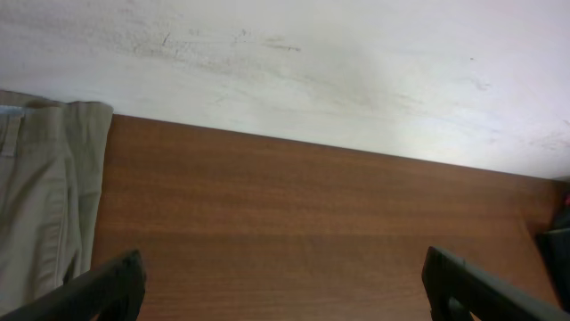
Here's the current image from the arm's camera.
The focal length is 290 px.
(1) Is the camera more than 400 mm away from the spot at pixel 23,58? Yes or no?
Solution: no
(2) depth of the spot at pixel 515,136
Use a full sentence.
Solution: The spot at pixel 515,136 lies at roughly 529 mm from the camera.
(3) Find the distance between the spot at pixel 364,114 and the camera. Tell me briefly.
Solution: The depth of the spot at pixel 364,114 is 424 mm.
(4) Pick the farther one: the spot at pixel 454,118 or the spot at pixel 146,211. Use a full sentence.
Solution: Comparing how far the spot at pixel 454,118 and the spot at pixel 146,211 are from the camera, the farther is the spot at pixel 454,118.
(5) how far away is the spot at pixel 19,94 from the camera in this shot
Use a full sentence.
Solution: The spot at pixel 19,94 appears at a camera distance of 327 mm.
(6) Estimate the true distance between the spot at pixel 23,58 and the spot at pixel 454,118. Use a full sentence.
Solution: The segment joining the spot at pixel 23,58 and the spot at pixel 454,118 has a length of 554 mm.
